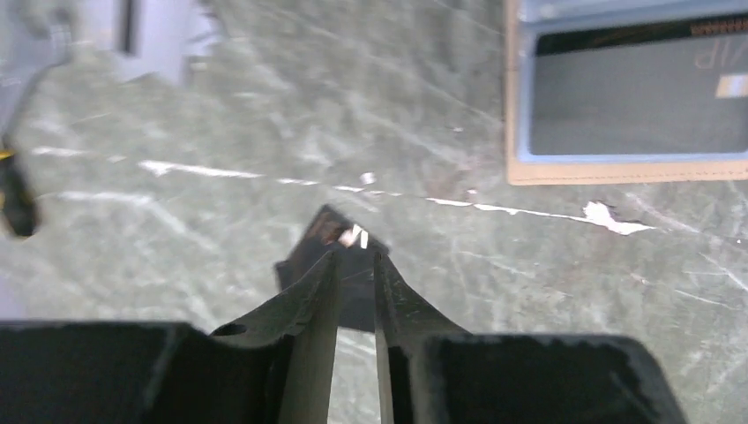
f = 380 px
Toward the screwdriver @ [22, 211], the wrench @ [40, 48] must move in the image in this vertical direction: down.
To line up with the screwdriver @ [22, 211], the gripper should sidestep left.
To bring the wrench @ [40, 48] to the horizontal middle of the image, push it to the right.
